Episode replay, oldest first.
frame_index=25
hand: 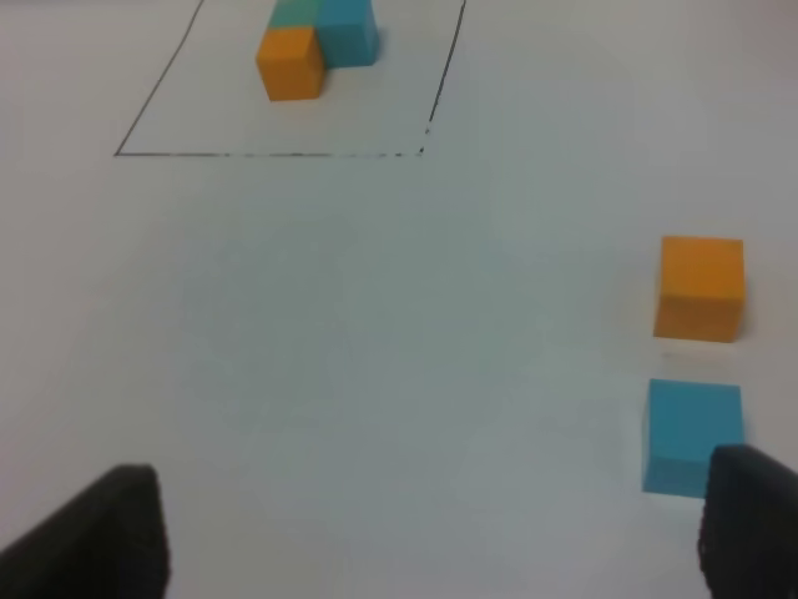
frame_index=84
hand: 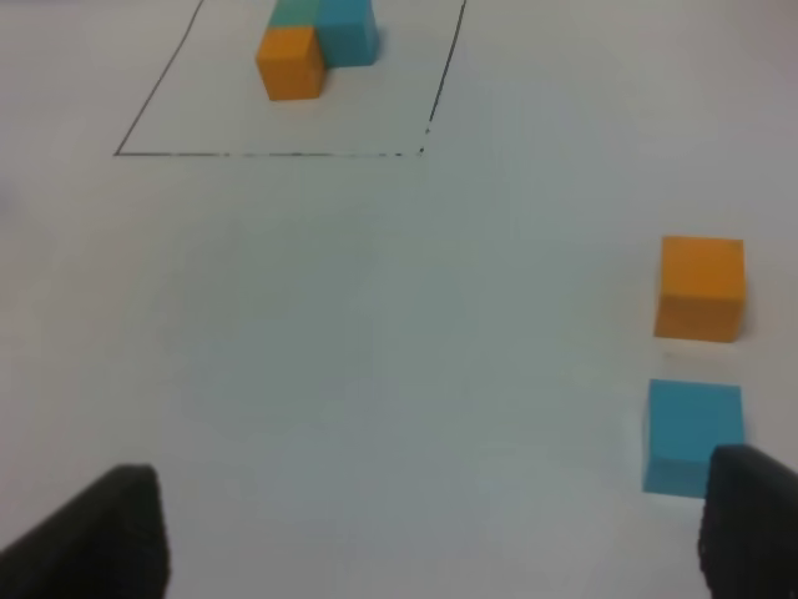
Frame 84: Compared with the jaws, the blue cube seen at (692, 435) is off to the right.
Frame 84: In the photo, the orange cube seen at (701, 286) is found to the right of the gripper.
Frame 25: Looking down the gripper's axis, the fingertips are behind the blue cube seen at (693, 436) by 178 mm.
